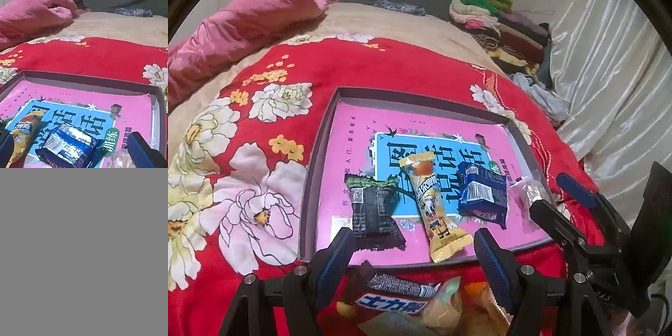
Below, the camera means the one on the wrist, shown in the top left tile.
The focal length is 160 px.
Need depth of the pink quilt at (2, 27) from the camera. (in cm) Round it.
Maybe 67 centimeters.
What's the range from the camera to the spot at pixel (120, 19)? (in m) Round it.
I'd say 1.20 meters.
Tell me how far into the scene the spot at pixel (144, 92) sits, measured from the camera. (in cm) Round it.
It's 26 centimeters away.
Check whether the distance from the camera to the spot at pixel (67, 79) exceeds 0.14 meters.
Yes.
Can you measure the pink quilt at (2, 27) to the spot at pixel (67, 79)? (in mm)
About 577 millimeters apart.
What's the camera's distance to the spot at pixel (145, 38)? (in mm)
671 millimeters.
